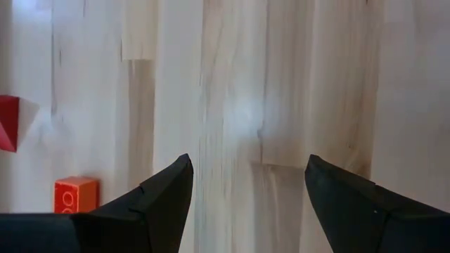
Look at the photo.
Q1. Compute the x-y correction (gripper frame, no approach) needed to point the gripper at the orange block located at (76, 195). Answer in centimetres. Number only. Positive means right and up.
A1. (-15.0, -7.4)

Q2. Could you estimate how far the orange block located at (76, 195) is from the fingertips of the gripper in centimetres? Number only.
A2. 18.4

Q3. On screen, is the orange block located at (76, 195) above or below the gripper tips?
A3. below

